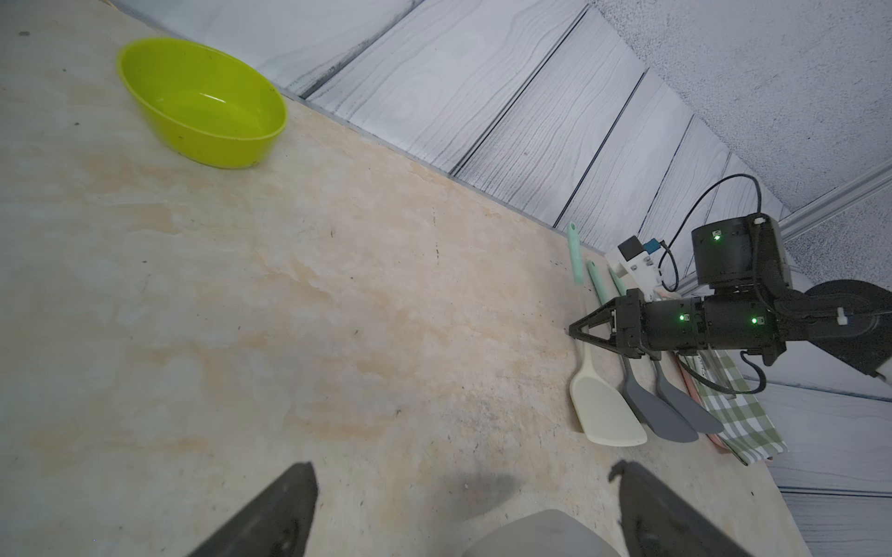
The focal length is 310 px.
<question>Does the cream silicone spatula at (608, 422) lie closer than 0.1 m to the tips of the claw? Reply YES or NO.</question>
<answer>NO</answer>
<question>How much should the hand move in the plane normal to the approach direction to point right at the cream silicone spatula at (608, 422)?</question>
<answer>right: 0.181 m; down: 0.207 m</answer>
